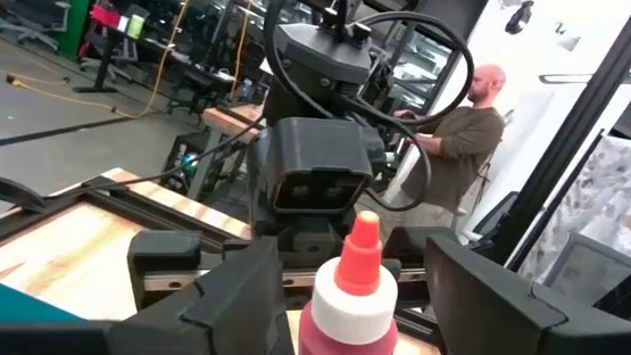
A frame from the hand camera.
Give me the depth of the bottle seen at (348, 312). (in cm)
10 cm
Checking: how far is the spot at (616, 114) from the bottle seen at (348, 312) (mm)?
3703 mm
